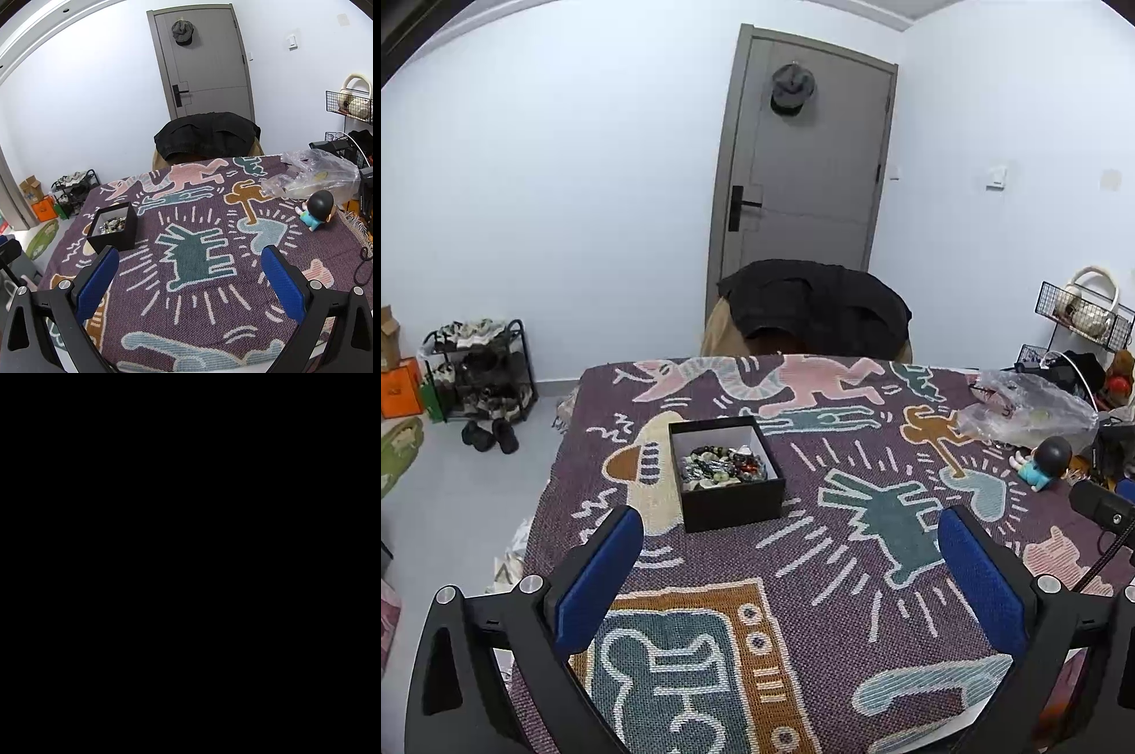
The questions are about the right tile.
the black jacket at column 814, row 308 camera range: 0.841 meters
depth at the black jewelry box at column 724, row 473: 0.359 meters
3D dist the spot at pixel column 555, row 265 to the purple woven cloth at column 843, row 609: 1.849 meters
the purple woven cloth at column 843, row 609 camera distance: 0.260 meters
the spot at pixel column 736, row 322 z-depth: 0.786 meters
